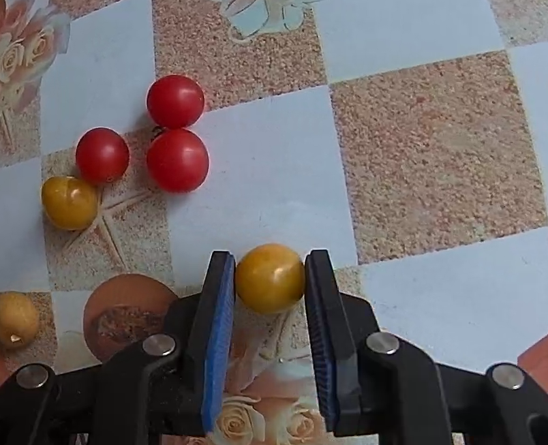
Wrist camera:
Question: Estimate the distance between the camera and the yellow tomato @ <270, 278>.
A) 2.8 cm
B) 11.9 cm
C) 24.6 cm
D) 5.8 cm
Answer: B)

Question: Estimate the true distance between the spot at pixel <328, 53> and the yellow tomato @ <270, 278>.
A) 2.2 cm
B) 7.9 cm
C) 4.2 cm
D) 15.0 cm
Answer: B)

Question: How far is the spot at pixel <263, 215> from where the picture was taken?
A) 23.0 cm
B) 14.2 cm
Answer: B)

Question: Where along the depth axis is the spot at pixel <19, 285>, counting from the camera?
A) 10.3 cm
B) 6.2 cm
C) 17.2 cm
D) 3.7 cm
Answer: C)

Question: What's the range from the camera to the spot at pixel <486, 274>?
A) 6.2 cm
B) 12.1 cm
Answer: B)

Question: What's the depth of the spot at pixel <413, 166> in this frame?
A) 12.9 cm
B) 27.6 cm
Answer: A)

